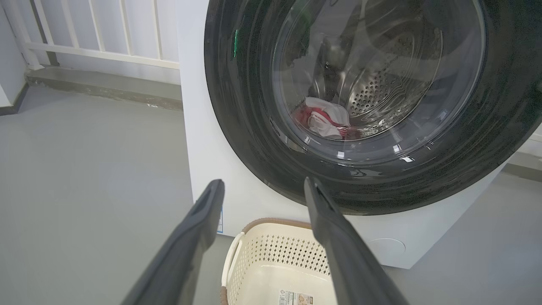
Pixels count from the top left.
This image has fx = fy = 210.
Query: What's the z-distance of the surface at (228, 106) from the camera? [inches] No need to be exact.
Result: The z-distance from the camera to the surface at (228, 106) is 12 in.
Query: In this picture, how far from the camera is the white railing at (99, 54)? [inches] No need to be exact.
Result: The range from the camera to the white railing at (99, 54) is 39 in.
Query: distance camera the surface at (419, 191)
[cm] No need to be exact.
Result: The depth of the surface at (419, 191) is 33 cm.
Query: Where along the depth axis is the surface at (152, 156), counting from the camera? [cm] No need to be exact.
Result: The surface at (152, 156) sits 79 cm from the camera.
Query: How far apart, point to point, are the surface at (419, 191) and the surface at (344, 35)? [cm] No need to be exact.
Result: Straight-line distance, the surface at (419, 191) to the surface at (344, 35): 27 cm.
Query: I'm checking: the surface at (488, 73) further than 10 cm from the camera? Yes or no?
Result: Yes
